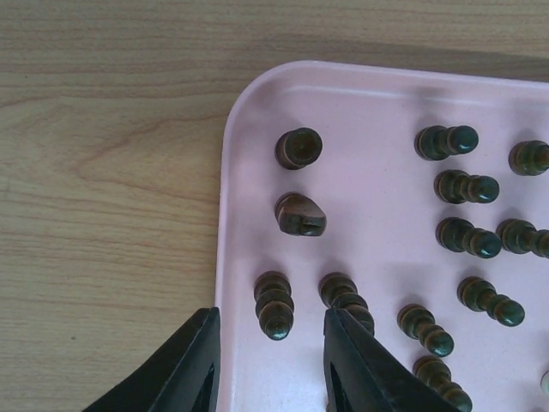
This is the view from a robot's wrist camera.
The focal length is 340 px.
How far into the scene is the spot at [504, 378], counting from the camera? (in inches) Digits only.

6.5

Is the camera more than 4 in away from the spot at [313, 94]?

Yep

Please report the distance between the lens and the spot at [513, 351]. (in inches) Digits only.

6.5

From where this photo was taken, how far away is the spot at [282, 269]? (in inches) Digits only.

6.0

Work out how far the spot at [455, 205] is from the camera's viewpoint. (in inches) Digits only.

6.1

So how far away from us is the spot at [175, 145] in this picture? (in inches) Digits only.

5.8

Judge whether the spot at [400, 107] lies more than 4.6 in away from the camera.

Yep

